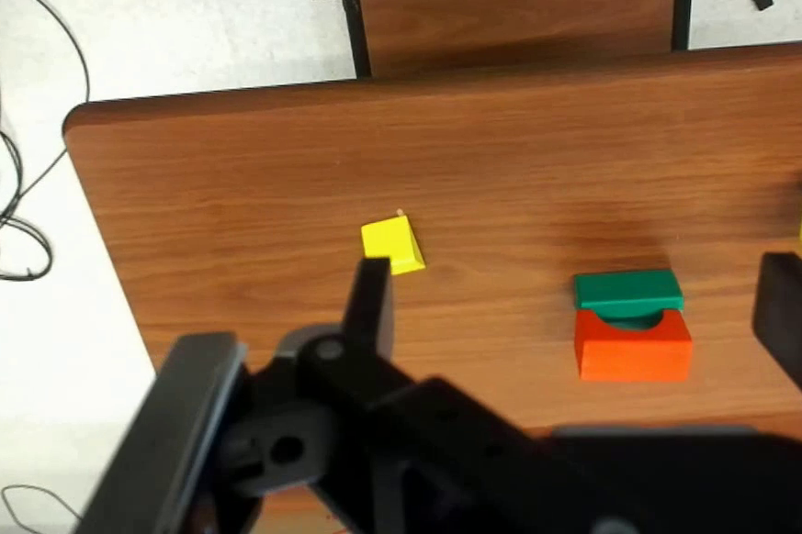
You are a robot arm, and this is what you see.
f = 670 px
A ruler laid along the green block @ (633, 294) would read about six centimetres.
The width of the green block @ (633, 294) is three centimetres.
